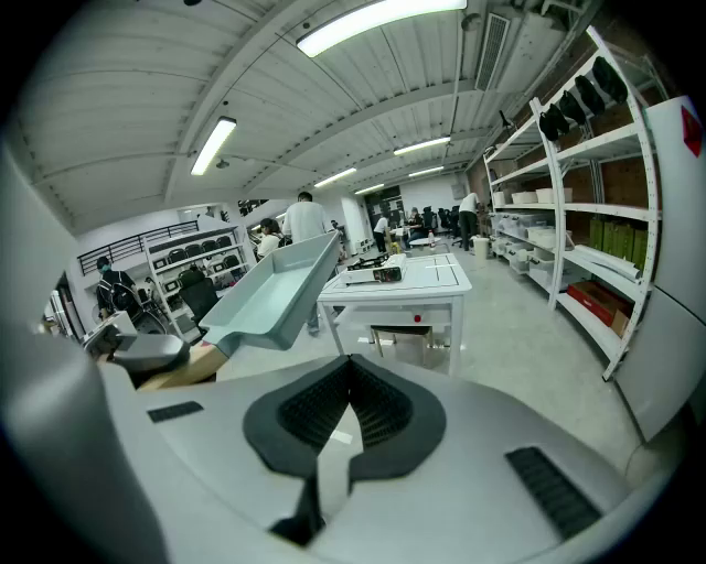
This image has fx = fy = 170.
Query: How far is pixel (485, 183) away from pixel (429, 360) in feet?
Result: Close to 15 feet.
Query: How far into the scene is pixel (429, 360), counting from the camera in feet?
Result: I'd say 4 feet.
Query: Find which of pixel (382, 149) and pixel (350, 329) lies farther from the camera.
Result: pixel (382, 149)
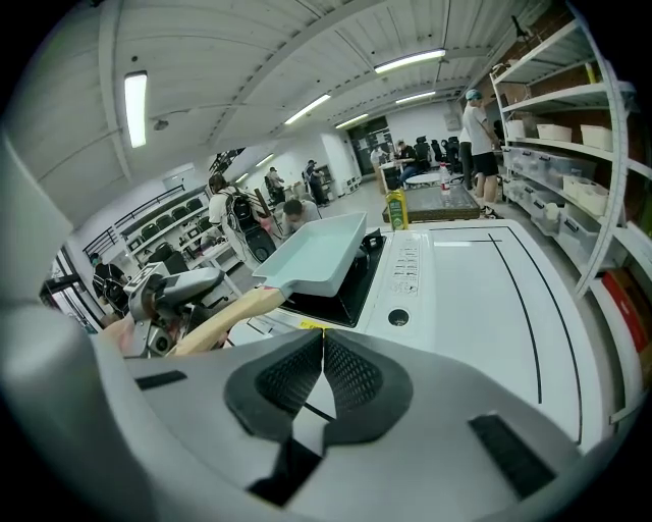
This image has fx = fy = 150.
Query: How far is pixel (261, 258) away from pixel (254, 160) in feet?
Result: Close to 19 feet.
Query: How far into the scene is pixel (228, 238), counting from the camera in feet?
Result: I'd say 5 feet.
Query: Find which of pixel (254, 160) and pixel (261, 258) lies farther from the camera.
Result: pixel (254, 160)
